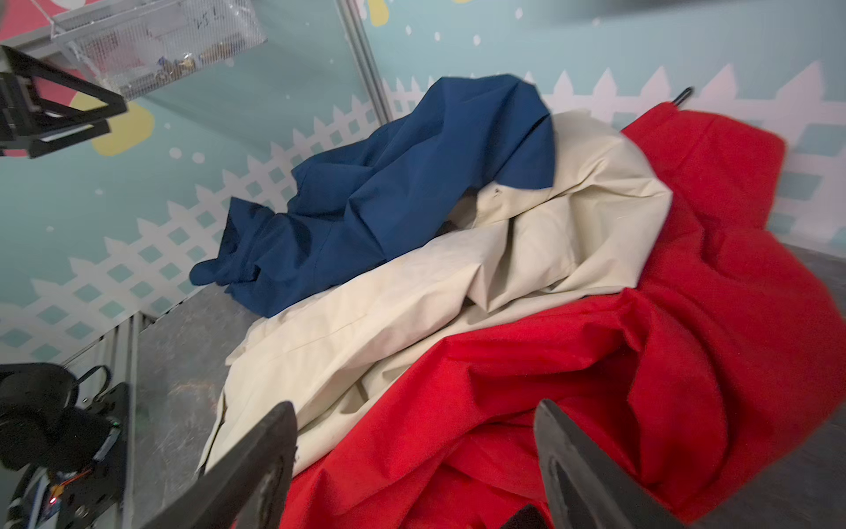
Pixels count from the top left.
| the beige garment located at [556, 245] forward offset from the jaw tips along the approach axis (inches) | 7.7 |
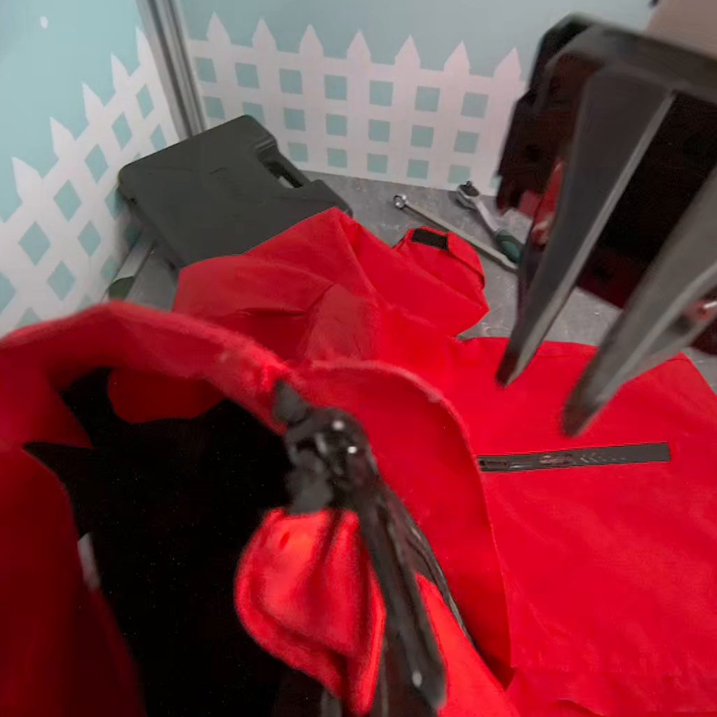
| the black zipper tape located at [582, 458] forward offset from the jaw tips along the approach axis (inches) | 10.5 |
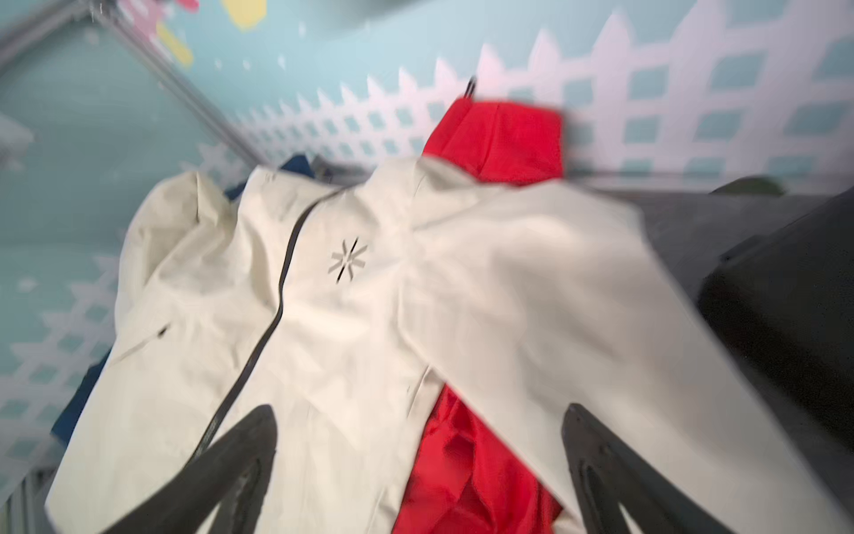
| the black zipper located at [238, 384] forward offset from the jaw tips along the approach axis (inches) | 7.7 |
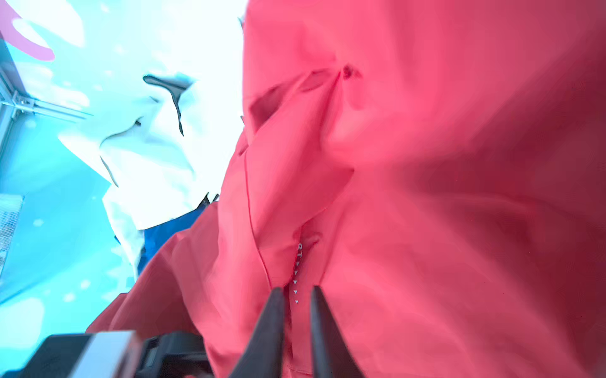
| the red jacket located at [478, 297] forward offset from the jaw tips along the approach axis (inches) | 0.8 |
